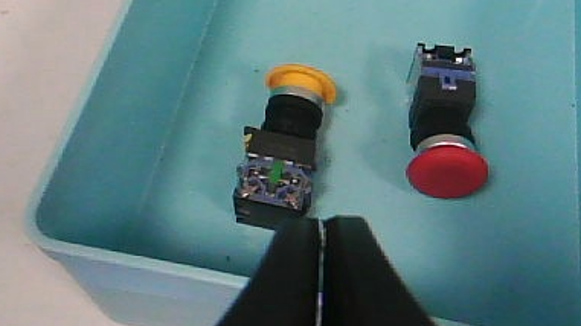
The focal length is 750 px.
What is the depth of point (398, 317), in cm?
8.3
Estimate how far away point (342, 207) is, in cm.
37.8
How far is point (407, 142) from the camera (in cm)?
40.2
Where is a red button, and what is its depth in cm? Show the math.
Position in the image: (447, 171)
Opposite edges: (407, 171), (487, 171)
Size in the image = 487 − 407 = 80 px
True size ≈ 3.7 cm
Distance from the camera = focal length × true size / size in the image = 750 × 3.7 / 80 = 34.7 cm
